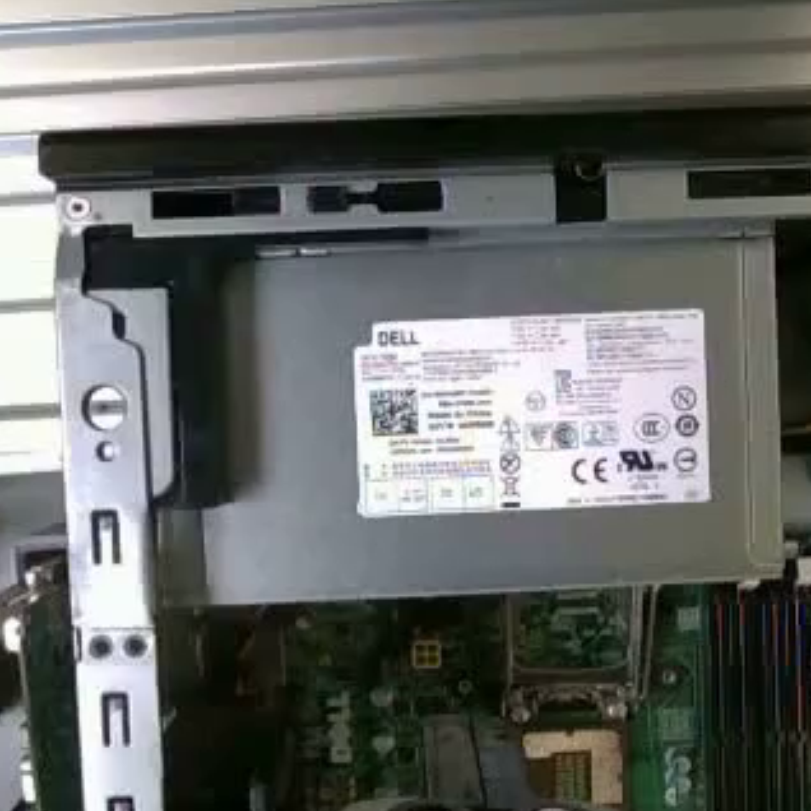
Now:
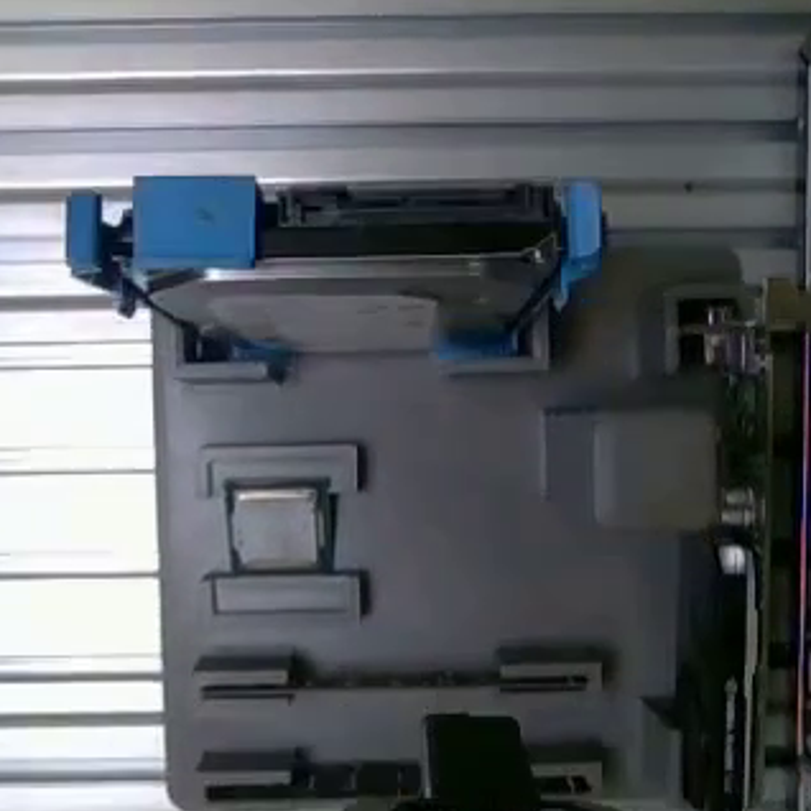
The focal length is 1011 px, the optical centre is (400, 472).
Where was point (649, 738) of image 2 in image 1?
out of view
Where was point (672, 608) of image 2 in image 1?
out of view
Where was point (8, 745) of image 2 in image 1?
out of view
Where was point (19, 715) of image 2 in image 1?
out of view
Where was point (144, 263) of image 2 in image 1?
out of view
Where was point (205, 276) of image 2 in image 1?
out of view
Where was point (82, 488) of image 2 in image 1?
out of view
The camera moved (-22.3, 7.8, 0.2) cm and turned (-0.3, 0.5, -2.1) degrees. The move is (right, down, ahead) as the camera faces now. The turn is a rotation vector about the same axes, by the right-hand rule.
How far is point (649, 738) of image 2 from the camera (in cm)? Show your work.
In image 1: out of view, so can't triangulate
Estimated depth ≈ 37.4 cm
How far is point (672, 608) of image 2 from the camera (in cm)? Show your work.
In image 1: out of view, so can't triangulate
Estimated depth ≈ 37.2 cm
